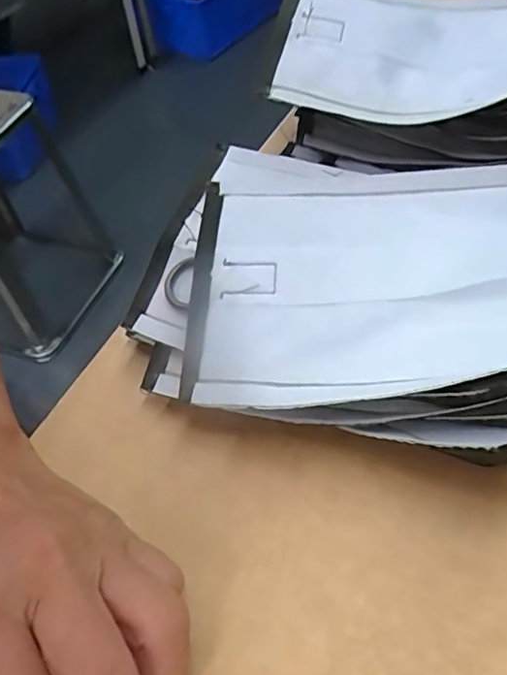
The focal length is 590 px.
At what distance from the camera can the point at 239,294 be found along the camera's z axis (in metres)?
0.267

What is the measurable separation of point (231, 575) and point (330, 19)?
296 mm

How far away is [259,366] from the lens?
0.249 m

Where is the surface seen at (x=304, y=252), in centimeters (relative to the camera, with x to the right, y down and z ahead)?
(2.4, -4.0, 27.6)

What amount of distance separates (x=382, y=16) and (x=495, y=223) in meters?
0.165

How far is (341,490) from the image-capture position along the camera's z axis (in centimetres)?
25.2

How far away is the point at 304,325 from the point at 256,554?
97 mm

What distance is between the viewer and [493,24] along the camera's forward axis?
13.65 inches

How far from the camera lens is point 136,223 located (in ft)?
7.022

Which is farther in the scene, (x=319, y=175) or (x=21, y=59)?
(x=21, y=59)

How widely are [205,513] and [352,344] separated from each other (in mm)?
94

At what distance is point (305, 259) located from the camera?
0.899 feet

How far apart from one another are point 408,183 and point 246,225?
85mm

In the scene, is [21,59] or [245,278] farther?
[21,59]

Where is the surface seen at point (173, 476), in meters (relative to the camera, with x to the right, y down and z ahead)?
(-0.035, 0.061, 0.261)

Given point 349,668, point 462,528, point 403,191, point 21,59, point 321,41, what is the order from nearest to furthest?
point 349,668 < point 462,528 < point 403,191 < point 321,41 < point 21,59

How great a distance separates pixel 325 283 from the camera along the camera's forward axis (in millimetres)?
266

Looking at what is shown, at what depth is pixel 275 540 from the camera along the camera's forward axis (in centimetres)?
24.1

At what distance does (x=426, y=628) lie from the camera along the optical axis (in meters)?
0.215

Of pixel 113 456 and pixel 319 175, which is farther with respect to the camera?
pixel 319 175

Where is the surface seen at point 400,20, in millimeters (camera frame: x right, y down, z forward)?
(88, -188, 350)

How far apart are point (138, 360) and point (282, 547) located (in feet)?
0.395

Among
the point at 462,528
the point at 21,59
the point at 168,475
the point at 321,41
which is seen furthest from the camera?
the point at 21,59
